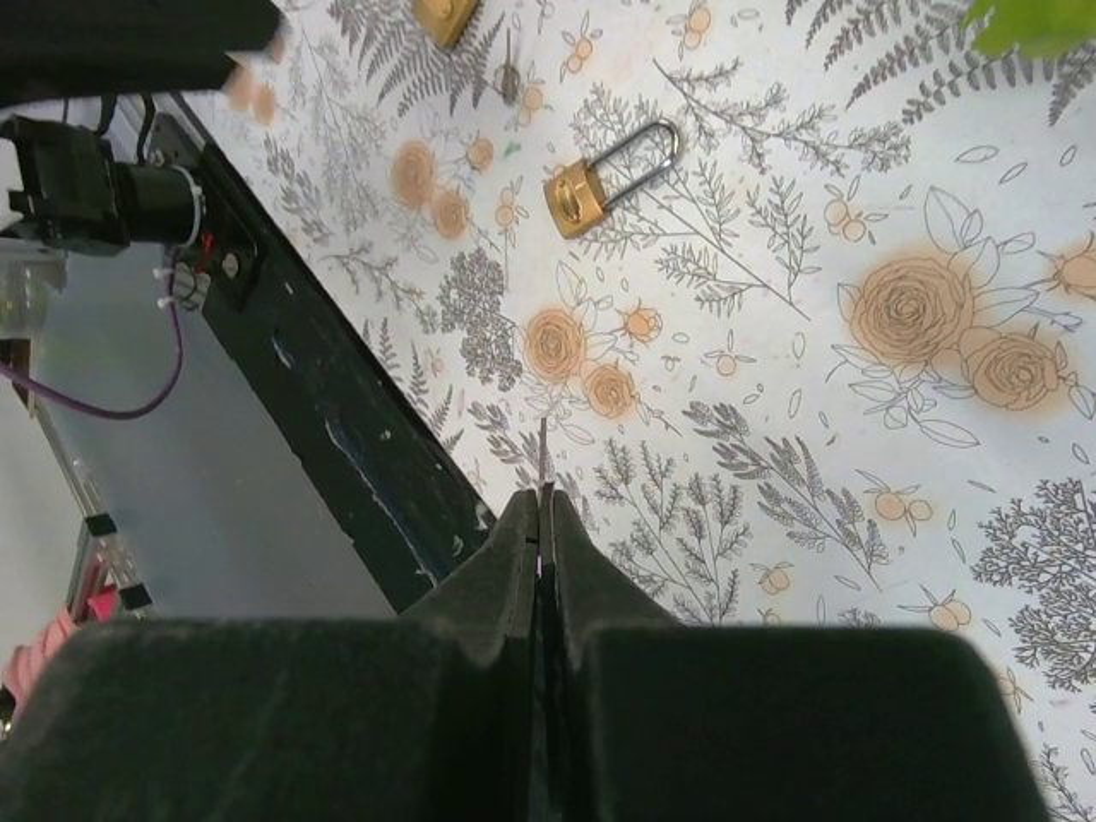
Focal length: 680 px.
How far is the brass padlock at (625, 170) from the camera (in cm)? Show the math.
Actual size ≈ 7.1 cm
Edge pixels: (551, 213), (681, 139)
Size in pixels = sqrt((681 - 551)^2 + (213 - 139)^2) = 150 px
Distance = focal length * actual size / size in pixels = 680 * 7.1 / 150 = 32.2 cm
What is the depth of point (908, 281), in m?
0.254
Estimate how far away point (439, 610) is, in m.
0.082
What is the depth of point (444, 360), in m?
0.414
